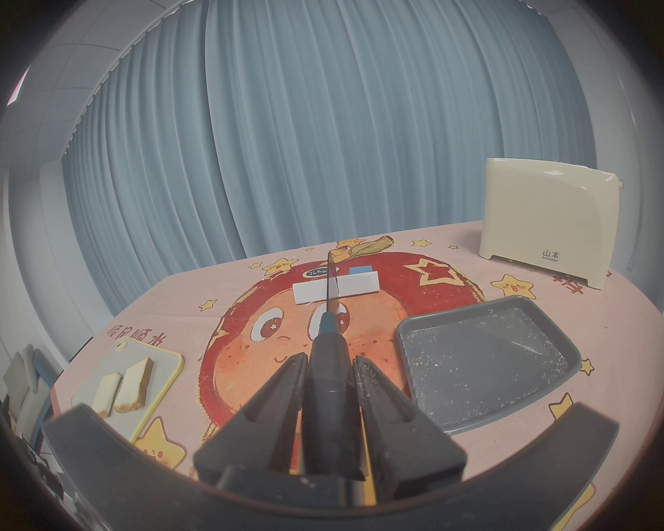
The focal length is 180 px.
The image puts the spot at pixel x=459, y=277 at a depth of 217 millimeters.
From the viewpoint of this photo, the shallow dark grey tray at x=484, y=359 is 108 millimeters away.
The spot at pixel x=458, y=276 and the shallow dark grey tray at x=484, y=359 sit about 140 millimeters from each other.
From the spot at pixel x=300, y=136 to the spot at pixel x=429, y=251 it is 819 millimeters.
